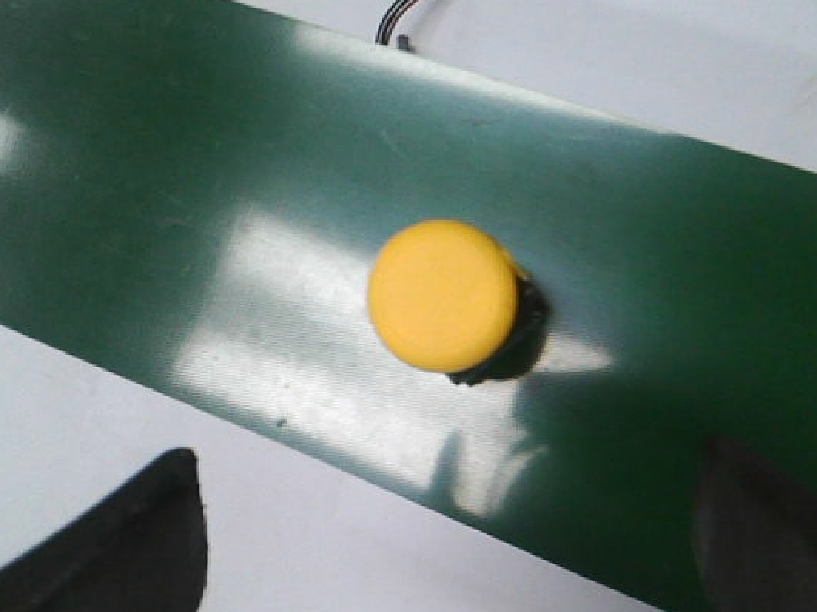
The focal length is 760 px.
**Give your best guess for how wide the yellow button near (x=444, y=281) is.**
26mm

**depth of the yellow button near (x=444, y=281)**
130mm

